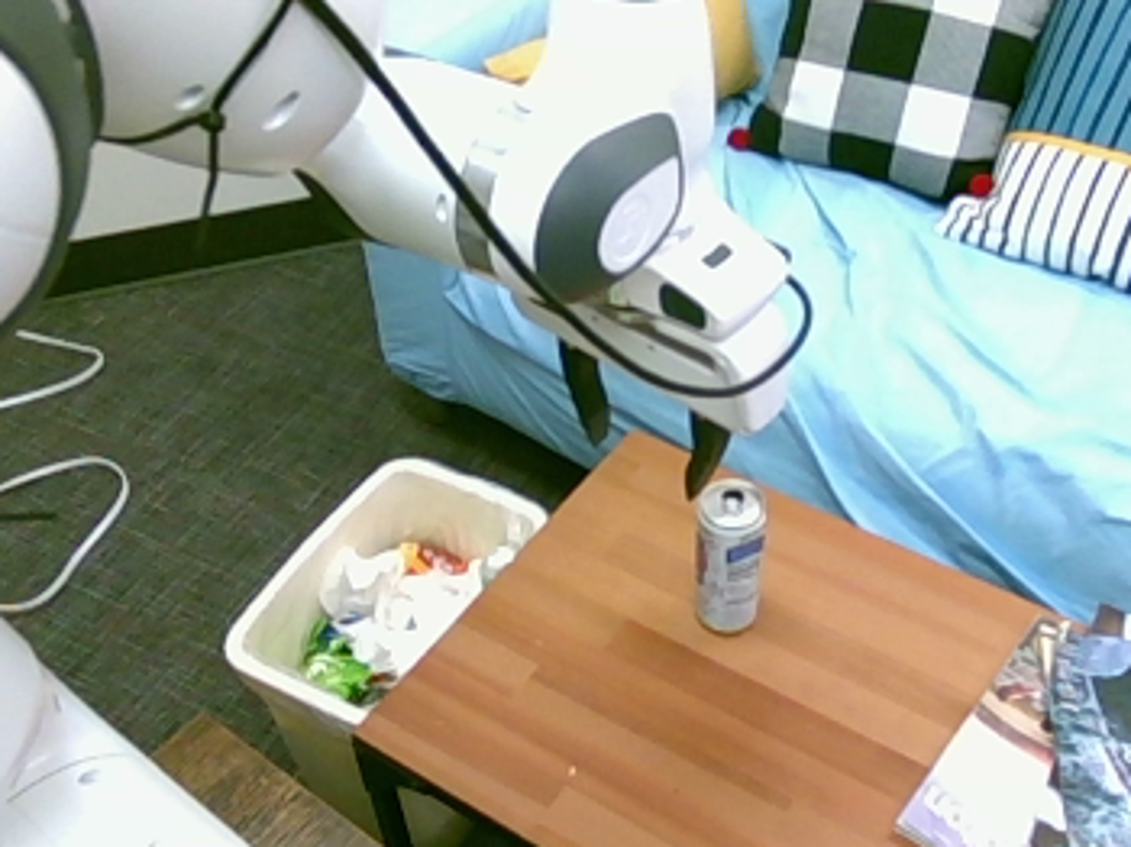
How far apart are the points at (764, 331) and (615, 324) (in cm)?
10.7
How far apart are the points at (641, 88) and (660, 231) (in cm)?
6.9
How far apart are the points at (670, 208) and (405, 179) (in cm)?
13.3
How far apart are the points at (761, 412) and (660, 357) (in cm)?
7.3
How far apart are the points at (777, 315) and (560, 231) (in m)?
0.186
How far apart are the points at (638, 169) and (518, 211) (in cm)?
6.0
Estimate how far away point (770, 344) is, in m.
0.740
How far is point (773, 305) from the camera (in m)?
0.741
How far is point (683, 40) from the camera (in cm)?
63.4
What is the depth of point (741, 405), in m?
0.760
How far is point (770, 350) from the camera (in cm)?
74.2
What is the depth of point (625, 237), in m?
0.621
